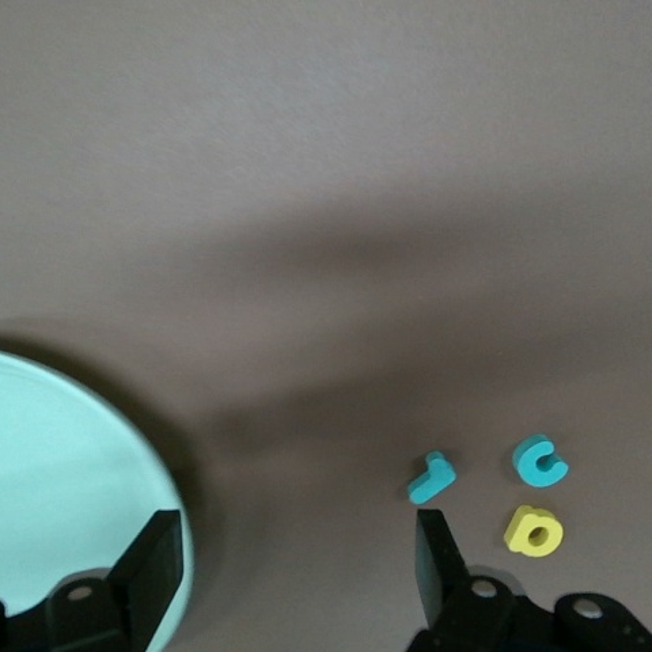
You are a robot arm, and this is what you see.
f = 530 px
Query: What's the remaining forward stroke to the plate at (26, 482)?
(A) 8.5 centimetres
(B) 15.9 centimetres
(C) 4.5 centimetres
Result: (A) 8.5 centimetres
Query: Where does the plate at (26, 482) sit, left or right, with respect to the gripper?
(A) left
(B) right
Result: (A) left
